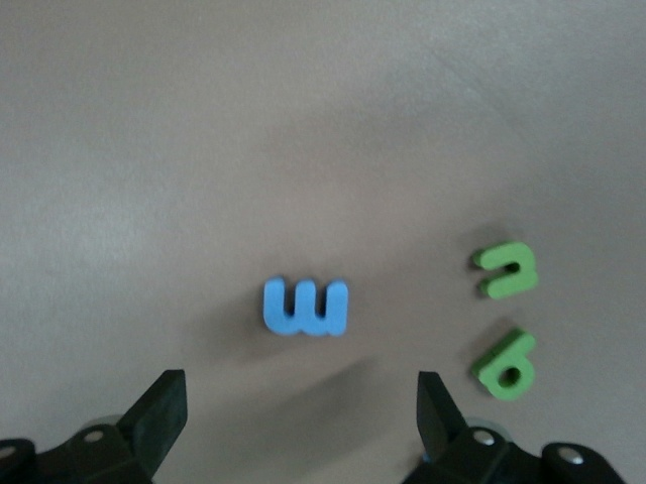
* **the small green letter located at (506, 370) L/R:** right
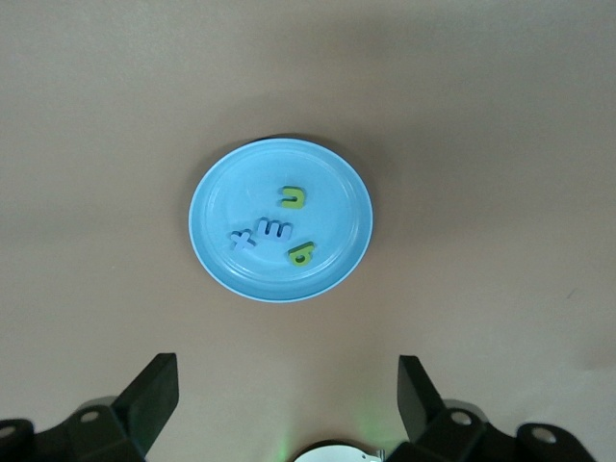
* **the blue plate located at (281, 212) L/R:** left
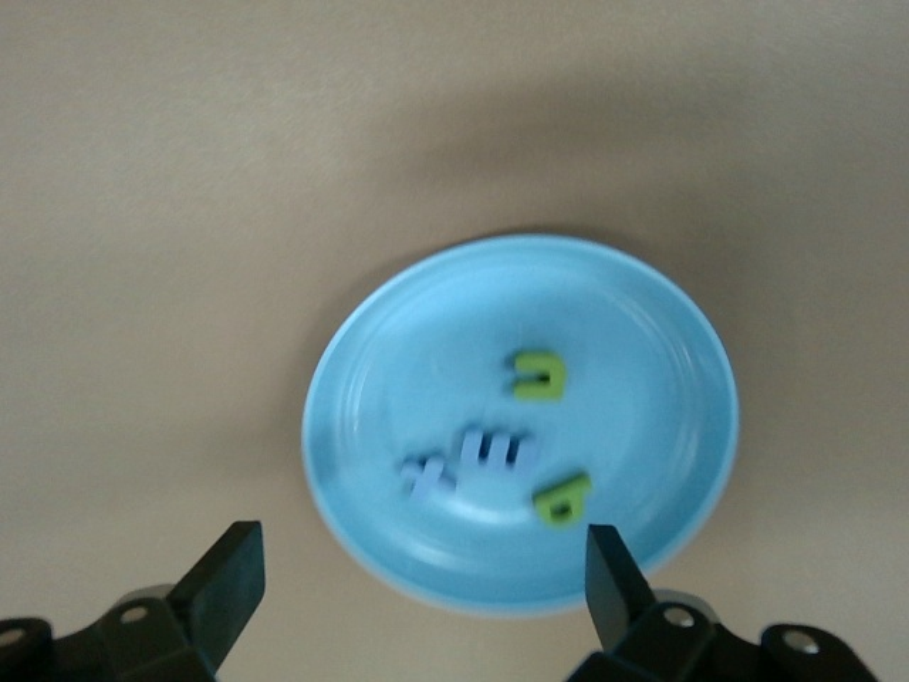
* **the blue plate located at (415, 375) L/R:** left
